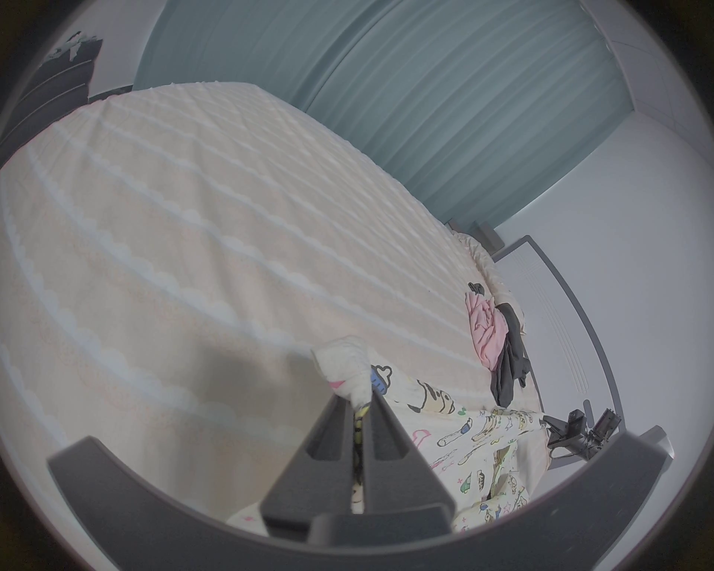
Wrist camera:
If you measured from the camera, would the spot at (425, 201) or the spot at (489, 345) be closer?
the spot at (489, 345)
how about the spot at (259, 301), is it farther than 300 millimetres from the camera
no
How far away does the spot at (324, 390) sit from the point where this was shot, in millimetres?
167 millimetres
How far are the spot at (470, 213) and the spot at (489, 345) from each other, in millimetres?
1384 millimetres
